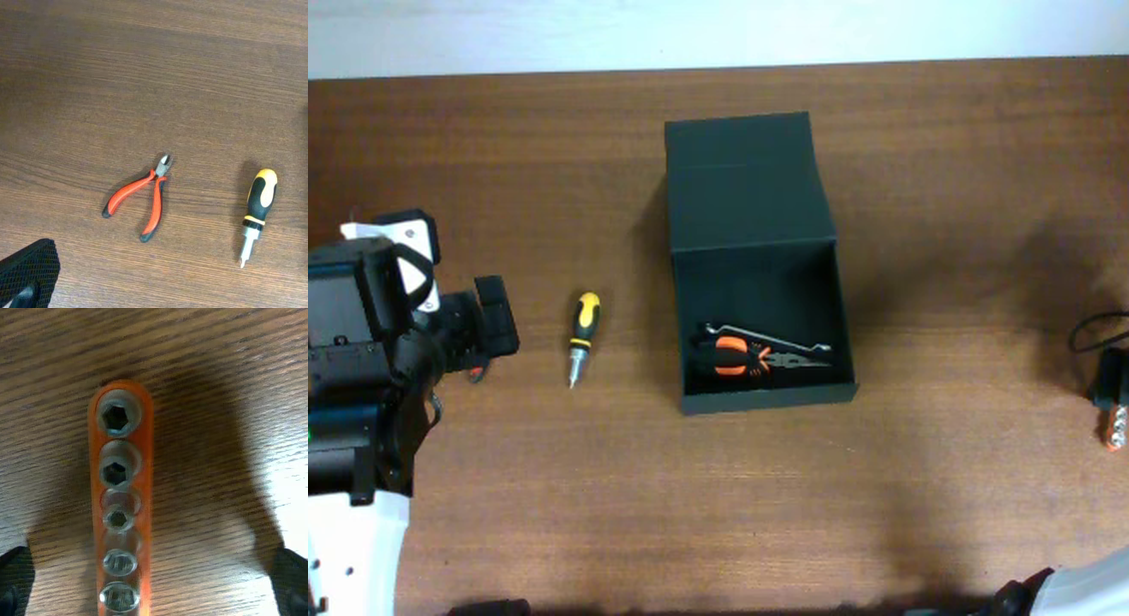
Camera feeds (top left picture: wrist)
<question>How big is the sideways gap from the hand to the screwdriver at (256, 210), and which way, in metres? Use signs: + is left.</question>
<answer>-0.077</answer>
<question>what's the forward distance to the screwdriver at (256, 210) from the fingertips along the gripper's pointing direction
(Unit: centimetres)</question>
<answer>19.2</answer>
